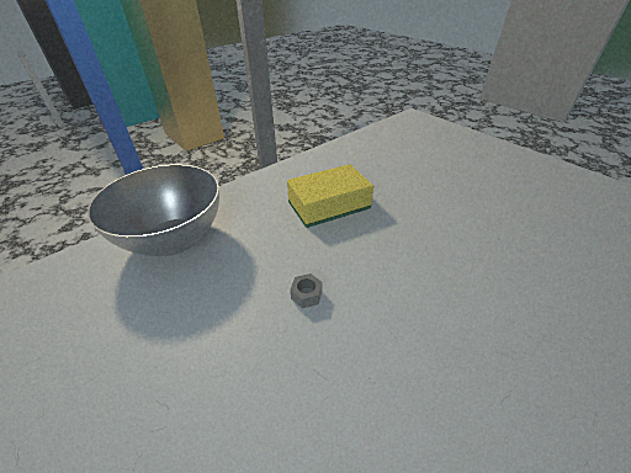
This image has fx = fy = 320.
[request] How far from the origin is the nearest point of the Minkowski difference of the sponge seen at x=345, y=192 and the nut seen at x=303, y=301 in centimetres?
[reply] Around 9.9 cm
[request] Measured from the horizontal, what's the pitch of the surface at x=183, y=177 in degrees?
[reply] Around 73 deg
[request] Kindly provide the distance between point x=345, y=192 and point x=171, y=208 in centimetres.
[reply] Around 24.8 cm
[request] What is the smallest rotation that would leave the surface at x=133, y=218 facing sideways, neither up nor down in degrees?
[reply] Around 38 deg
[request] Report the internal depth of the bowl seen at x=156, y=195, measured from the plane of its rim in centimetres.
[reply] Around 6.6 cm
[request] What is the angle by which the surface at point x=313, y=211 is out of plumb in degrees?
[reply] Around 1 deg
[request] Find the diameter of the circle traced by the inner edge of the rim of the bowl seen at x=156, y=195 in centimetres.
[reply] Around 14.4 cm
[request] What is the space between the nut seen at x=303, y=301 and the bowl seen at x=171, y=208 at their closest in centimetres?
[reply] Around 12.3 cm
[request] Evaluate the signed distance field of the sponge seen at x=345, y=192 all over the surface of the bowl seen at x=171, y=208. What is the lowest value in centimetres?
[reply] Around 10.0 cm
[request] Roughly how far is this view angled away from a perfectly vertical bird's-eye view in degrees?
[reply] Around 48 deg
